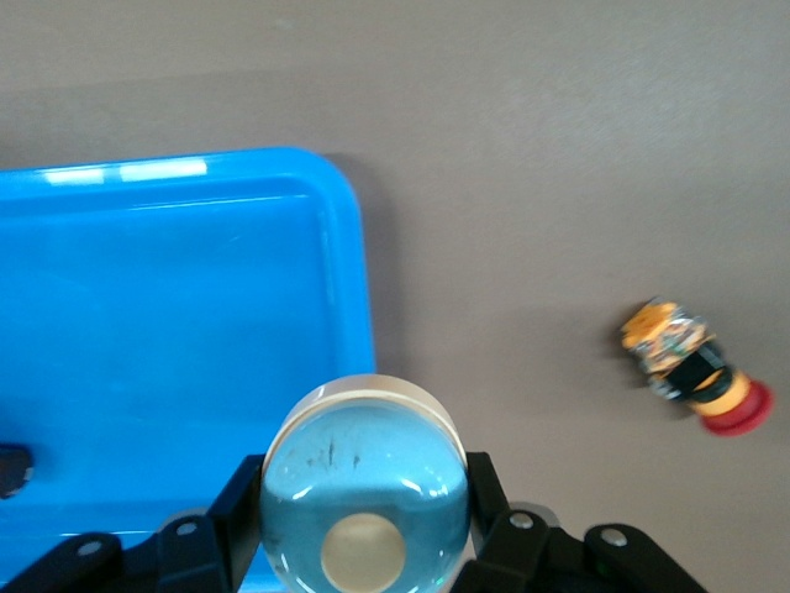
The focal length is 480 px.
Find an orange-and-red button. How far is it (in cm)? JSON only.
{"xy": [690, 372], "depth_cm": 25.0}
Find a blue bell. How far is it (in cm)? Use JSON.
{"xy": [365, 475], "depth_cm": 11.7}
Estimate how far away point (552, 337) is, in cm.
28.0
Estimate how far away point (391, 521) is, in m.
0.115
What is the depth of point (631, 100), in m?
0.245
